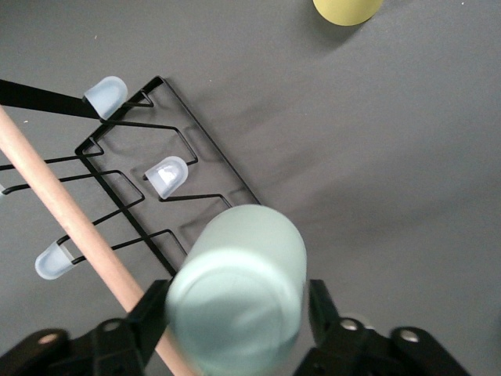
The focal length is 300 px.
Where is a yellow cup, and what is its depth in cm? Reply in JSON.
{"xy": [340, 12], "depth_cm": 29.2}
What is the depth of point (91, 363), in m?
0.095
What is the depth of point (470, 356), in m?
0.348
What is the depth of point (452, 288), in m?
0.340
